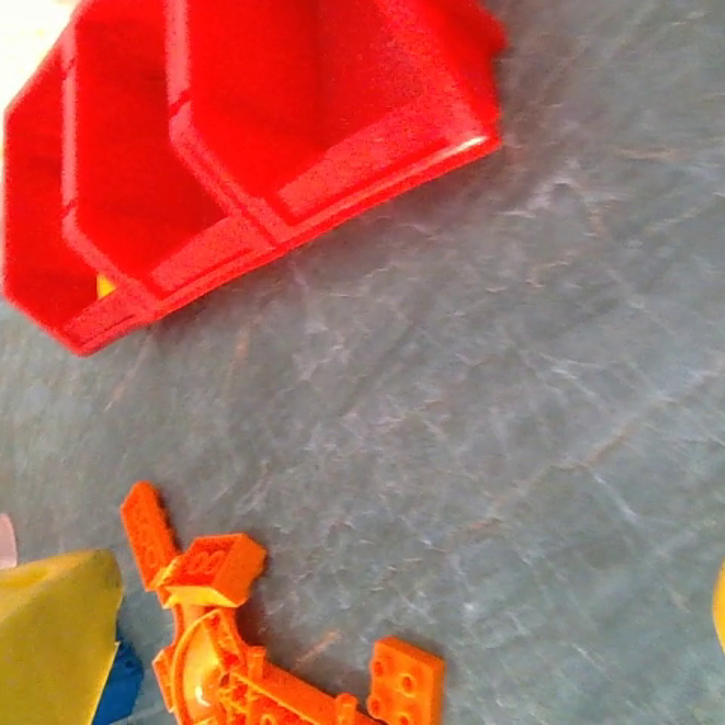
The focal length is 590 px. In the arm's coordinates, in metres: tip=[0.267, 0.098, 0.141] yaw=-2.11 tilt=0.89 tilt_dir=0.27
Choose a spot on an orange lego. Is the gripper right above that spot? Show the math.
Orange lego: at (405, 672)
Going straight down, the gripper lands at: (682, 499)
Offset right in the picture ≈ -0.105 m
Offset up in the picture ≈ -0.076 m
Picture right, in the arm's axes = (cos(yaw), sin(yaw)) = (cos(-2.11), sin(-2.11)) = (-0.513, -0.858)
Picture up, in the arm's axes = (-sin(yaw), cos(yaw)) = (0.858, -0.513)
Move = offset right · picture right + offset up · picture up = -0.105 · (-0.513, -0.858) + (-0.076) · (0.858, -0.513) = (-0.011, 0.129) m
New position = tip + move = (0.267, 0.098) + (-0.011, 0.129) = (0.256, 0.227) m
Length of the move = √((-0.011)² + 0.129²) = 0.129 m
Lined up (within 0.02 m)? 0.129 ≥ 0.02, so no
